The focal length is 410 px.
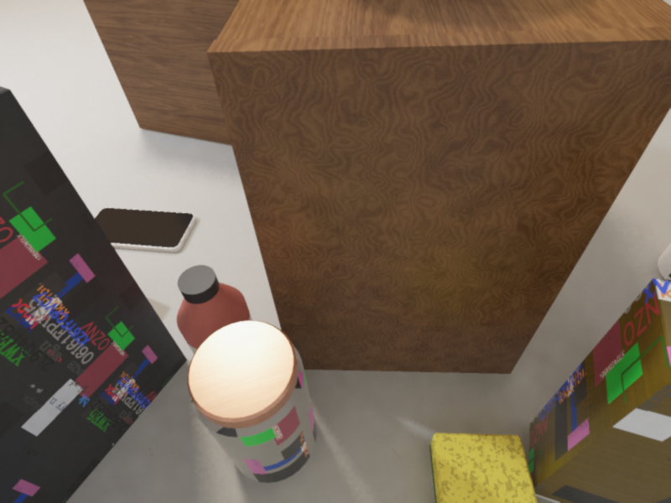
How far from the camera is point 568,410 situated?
30.1 centimetres

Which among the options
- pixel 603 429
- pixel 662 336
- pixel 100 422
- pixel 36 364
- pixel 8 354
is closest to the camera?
pixel 662 336

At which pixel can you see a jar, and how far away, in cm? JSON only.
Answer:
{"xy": [254, 399], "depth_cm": 26.7}

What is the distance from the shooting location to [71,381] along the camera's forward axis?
0.32 m

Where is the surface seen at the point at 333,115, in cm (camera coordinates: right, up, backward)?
(-0.1, 7.1, -21.5)

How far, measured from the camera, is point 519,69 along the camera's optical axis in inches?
7.60

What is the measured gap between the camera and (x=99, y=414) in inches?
14.12

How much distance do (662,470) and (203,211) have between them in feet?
1.86

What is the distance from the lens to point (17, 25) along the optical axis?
3.911 ft

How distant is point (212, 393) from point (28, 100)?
930mm

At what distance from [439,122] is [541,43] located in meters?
0.06

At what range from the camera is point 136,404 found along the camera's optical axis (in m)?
0.40

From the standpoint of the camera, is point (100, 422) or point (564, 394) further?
point (100, 422)

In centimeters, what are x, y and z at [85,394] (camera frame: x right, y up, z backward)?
(-20.5, -11.7, -33.7)

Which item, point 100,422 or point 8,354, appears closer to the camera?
point 8,354

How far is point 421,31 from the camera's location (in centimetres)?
20.0

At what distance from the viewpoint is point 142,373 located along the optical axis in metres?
0.39

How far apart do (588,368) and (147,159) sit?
69.5 cm

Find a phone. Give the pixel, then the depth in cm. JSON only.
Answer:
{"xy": [145, 228], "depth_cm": 57.9}
